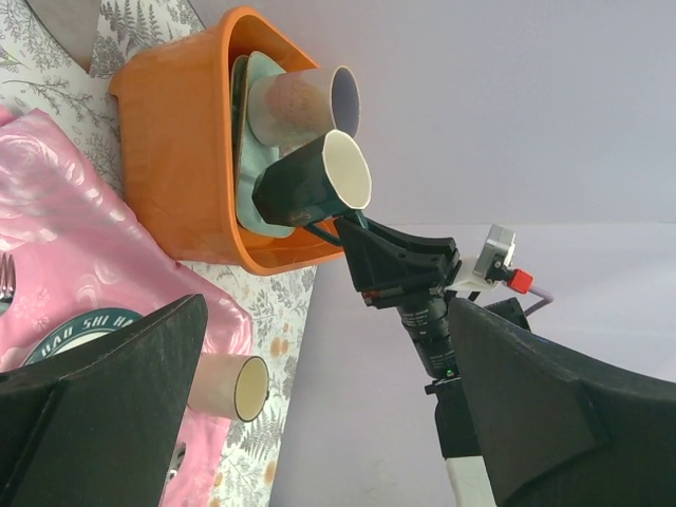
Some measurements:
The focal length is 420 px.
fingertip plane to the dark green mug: 0.224 meters
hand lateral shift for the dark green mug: left: 0.009 meters
